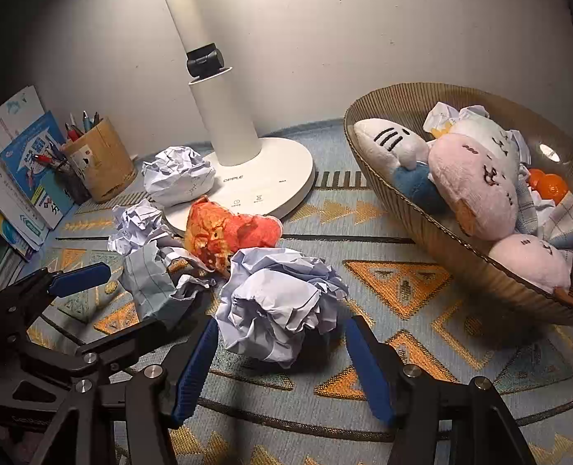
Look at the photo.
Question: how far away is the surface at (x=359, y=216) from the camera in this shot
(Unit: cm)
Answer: 19.7 cm from the camera.

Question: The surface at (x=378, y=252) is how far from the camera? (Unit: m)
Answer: Estimated at 0.169 m.

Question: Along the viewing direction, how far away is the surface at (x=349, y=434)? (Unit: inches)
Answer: About 3.7 in.

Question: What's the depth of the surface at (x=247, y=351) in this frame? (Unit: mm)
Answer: It's roughly 115 mm from the lens.

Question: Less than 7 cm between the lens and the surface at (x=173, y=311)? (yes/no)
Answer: no

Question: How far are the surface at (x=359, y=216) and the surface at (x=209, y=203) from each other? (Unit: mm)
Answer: Around 116 mm.

